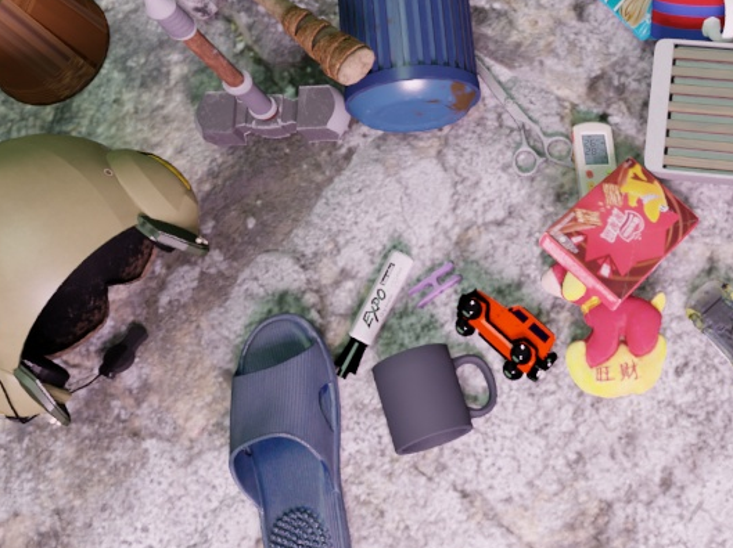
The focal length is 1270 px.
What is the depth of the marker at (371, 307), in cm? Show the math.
Opposite edges: (405, 253), (339, 378)
Actual size across the view ≈ 13.1 cm
Size in pixels = sqrt((405 - 339)^2 + (378 - 253)^2) = 141 px
Distance = focal length * actual size / size in pixels = 1270 * 13.1 / 141 = 118.0 cm
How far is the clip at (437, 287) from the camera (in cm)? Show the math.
Opposite edges: (409, 295), (454, 265)
Actual size across the view ≈ 5.0 cm
Size in pixels = sqrt((454 - 409)^2 + (295 - 265)^2) = 54 px
Distance = focal length * actual size / size in pixels = 1270 * 5.0 / 54 = 117.6 cm
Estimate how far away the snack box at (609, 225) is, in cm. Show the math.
Opposite edges: (662, 184), (574, 275)
Actual size across the view ≈ 11.3 cm
Size in pixels = sqrt((662 - 574)^2 + (275 - 184)^2) = 127 px
Distance = focal length * actual size / size in pixels = 1270 * 11.3 / 127 = 113.0 cm
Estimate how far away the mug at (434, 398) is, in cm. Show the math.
Opposite edges: (382, 409), (494, 377)
Actual size across the view ≈ 10.3 cm
Size in pixels = sqrt((494 - 382)^2 + (409 - 377)^2) = 116 px
Distance = focal length * actual size / size in pixels = 1270 * 10.3 / 116 = 112.8 cm
